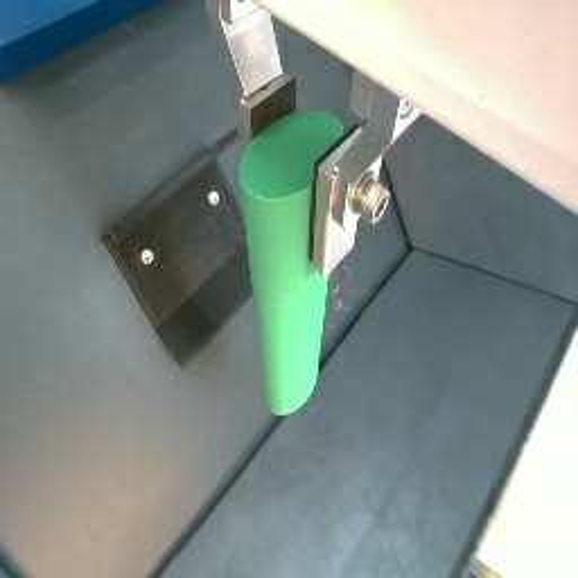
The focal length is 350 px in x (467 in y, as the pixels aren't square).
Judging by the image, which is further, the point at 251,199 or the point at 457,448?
the point at 457,448

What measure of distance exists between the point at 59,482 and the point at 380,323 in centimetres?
35.9

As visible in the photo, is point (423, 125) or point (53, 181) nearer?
point (53, 181)

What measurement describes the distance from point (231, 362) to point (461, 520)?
10.64 inches

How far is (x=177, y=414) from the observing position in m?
0.343

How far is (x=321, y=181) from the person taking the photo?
0.368ft

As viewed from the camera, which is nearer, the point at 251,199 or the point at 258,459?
the point at 251,199

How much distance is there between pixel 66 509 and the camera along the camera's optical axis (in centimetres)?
29.7

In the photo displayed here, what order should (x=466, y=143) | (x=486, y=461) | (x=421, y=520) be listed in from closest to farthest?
(x=421, y=520) → (x=486, y=461) → (x=466, y=143)

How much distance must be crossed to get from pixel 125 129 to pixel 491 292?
467mm

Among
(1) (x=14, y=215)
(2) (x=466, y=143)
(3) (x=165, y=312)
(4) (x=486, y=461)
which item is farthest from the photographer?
(2) (x=466, y=143)

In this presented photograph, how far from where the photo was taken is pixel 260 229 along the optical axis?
127mm

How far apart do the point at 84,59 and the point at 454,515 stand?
1.563 ft

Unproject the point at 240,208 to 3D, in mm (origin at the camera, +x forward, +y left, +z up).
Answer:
(361, 43, 61)

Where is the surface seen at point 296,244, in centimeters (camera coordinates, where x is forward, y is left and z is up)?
(13.1, -0.5, 1.2)

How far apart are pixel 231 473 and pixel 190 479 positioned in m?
0.045

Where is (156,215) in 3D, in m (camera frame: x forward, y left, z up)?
(0.318, 0.113, 0.050)

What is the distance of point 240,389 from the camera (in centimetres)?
37.8

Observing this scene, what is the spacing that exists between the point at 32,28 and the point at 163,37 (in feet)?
0.374

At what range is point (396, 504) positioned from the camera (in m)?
0.368

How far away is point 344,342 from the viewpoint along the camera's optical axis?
1.427 ft

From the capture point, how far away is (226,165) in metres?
0.358

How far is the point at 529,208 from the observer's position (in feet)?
1.457
